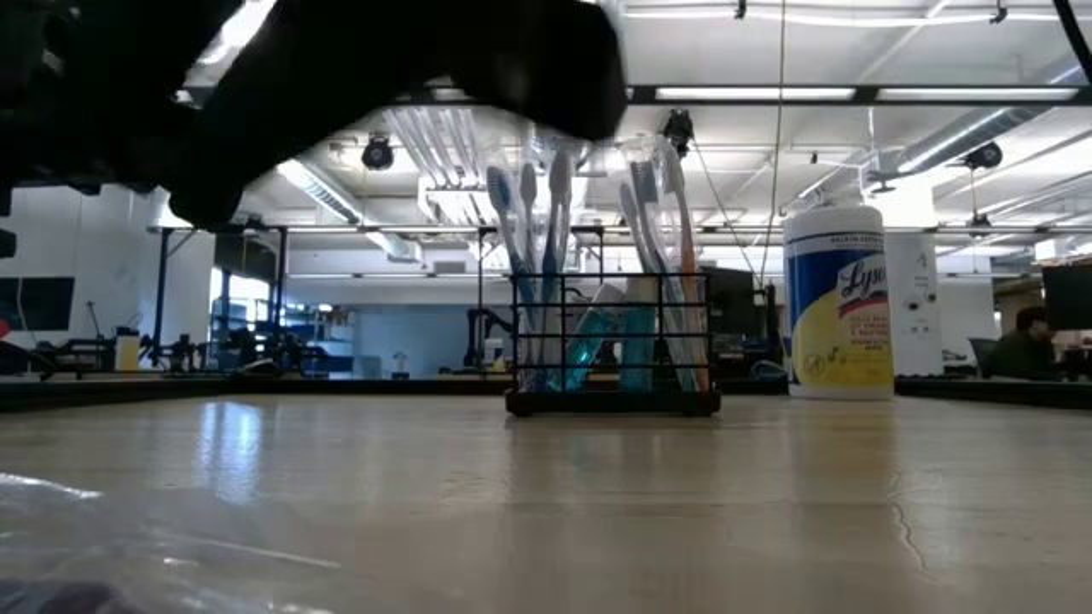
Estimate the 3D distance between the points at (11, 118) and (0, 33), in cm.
6.5
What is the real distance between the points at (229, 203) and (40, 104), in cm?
16.9
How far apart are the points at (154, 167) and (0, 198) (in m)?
0.143
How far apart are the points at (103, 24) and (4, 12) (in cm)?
46.7
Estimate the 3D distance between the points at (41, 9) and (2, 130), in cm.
9.7
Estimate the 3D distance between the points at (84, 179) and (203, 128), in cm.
39.7
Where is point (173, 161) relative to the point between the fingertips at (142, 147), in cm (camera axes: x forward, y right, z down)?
0.8, 0.0, 0.0
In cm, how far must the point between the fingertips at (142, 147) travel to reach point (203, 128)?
1.1
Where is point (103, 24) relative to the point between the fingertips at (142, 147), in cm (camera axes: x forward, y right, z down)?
-1.2, 0.3, -1.5
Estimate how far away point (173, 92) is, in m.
0.433
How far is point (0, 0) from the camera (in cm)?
38.8
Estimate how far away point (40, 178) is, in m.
0.394
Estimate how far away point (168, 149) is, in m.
0.370
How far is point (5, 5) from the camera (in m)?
0.388
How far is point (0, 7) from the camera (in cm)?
38.8
